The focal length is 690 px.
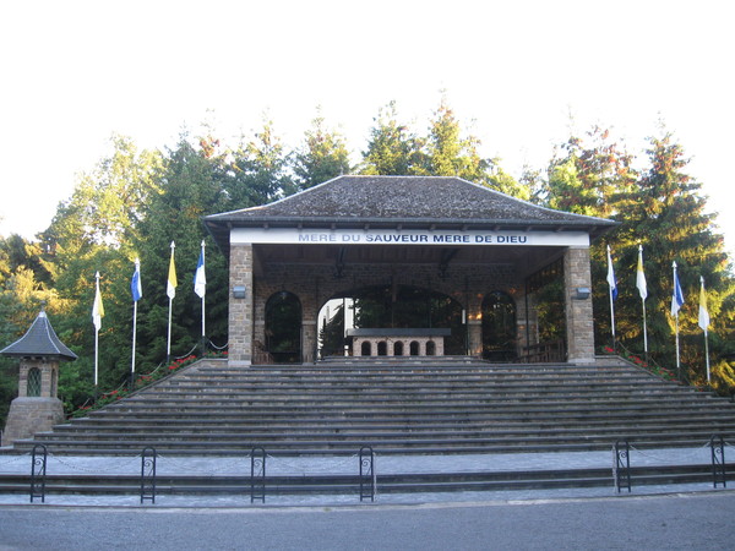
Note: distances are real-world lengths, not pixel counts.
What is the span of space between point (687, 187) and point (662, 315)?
5516 millimetres

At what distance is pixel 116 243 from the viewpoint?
143 feet

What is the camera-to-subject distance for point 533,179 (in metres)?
50.1

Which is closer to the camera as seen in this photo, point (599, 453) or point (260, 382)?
point (599, 453)

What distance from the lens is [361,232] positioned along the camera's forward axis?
70.8 feet

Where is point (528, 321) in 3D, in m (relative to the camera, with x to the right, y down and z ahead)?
(6.24, 1.78, 26.78)

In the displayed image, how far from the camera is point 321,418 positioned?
16.7 metres

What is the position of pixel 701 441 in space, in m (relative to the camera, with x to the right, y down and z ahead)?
(7.74, 3.85, 16.03)

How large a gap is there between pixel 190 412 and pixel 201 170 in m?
19.1

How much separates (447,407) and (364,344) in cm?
760

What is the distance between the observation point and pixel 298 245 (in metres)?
24.4

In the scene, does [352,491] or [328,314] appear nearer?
[352,491]

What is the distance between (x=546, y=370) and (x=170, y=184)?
1977 cm

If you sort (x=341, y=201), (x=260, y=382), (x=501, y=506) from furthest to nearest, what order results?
(x=341, y=201) → (x=260, y=382) → (x=501, y=506)

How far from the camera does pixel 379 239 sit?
2156 cm

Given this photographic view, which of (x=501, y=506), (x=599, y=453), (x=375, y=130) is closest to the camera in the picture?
(x=501, y=506)

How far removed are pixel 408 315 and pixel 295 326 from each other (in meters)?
4.44

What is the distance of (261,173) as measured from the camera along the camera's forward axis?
3594 cm

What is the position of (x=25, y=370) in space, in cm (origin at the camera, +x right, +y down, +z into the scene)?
(-867, 240, 1752)

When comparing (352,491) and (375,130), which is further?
(375,130)

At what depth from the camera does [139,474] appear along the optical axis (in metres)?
12.1

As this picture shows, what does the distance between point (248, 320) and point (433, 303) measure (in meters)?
9.27

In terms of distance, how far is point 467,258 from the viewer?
26922mm
